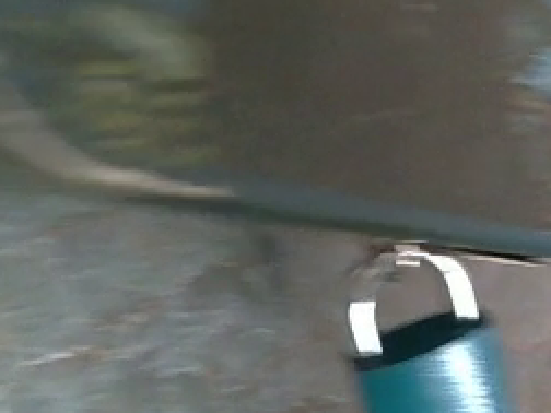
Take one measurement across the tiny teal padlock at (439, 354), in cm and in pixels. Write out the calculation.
True size ≈ 2.5 cm
Opposite edges: (358, 375), (498, 340)
Size in the image = √((498 - 358)² + (375 - 340)²) = 144 px
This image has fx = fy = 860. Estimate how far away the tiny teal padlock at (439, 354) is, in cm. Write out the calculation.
Distance = focal length × true size / size in the image = 860 × 2.5 / 144 = 14.9 cm
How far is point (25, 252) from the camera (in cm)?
13.5
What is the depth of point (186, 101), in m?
0.064
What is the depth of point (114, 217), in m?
0.148
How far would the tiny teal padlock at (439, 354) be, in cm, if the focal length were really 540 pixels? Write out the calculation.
Distance = focal length × true size / size in the image = 540 × 2.5 / 144 = 9.4 cm
